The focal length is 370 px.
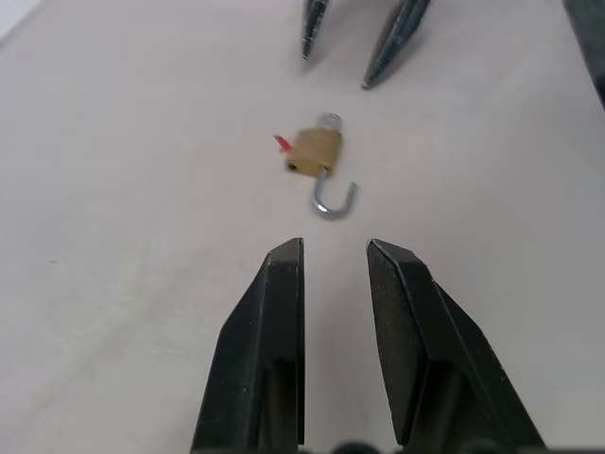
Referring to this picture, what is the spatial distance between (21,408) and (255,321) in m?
0.110

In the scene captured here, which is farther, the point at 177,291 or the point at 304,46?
the point at 304,46

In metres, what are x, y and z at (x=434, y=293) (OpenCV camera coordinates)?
(0.025, 0.012, 0.071)

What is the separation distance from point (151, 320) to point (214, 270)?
2.9cm

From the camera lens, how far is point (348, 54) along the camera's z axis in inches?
8.94

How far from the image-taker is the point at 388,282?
80mm

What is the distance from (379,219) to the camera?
0.528 ft

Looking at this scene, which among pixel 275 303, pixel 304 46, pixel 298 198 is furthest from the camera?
pixel 304 46

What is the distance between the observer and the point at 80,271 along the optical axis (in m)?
0.151

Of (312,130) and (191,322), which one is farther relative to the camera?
(312,130)

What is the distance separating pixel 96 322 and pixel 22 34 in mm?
242

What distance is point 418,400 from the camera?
6.5 centimetres

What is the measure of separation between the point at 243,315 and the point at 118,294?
0.098 m

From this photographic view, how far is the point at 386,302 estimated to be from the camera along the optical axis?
0.082 meters

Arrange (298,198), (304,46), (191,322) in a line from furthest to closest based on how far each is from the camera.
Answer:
(304,46) → (298,198) → (191,322)

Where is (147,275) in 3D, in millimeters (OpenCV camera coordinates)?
(-63, 19, 150)

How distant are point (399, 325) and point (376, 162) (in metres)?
0.122

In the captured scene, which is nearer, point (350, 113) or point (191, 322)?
point (191, 322)

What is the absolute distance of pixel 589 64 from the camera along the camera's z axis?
0.219m

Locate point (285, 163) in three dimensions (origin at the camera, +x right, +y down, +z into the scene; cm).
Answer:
(-0.8, -3.2, 18.3)

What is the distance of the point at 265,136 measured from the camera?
7.62 inches

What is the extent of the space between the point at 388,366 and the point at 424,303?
0.020 m

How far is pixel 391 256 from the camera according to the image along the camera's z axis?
81 millimetres
